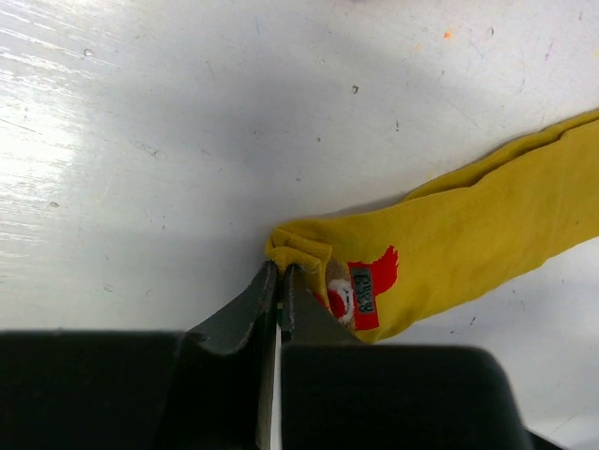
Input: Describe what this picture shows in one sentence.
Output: A dark two-fingered gripper is pinching the end of a mustard yellow fabric item, which looks like a sock with a red and dark patch, on a scuffed whitish surface.
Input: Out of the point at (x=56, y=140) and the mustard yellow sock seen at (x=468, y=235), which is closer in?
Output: point at (x=56, y=140)
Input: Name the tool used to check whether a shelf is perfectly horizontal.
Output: A spirit level
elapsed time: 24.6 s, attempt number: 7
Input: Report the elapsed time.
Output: The elapsed time is 24.6 s.
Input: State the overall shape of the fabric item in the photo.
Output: It is long and narrow, like a strip.
